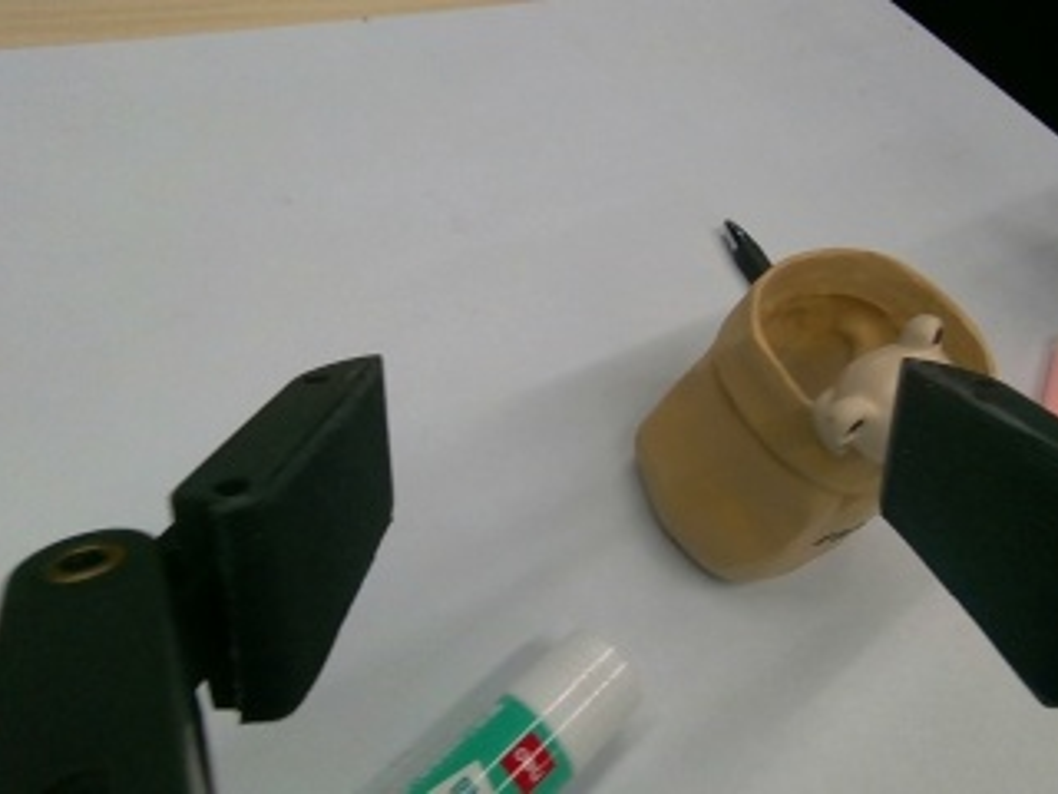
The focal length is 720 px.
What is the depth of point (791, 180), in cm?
36.2
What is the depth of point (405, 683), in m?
0.187
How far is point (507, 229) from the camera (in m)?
0.290
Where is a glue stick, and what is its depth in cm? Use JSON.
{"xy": [550, 722], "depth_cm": 16.7}
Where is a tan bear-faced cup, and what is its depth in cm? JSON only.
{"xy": [758, 464], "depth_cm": 18.7}
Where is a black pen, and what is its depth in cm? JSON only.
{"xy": [748, 256], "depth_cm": 30.7}
